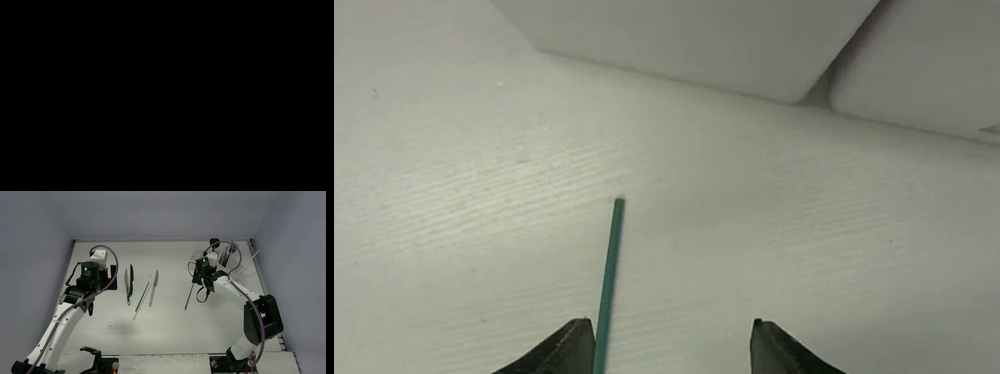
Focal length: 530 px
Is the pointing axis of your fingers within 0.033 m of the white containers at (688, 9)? no
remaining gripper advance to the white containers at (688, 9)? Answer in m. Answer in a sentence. Along the tool axis, the white containers at (688, 9) sit beyond the tool tip by 0.087 m.
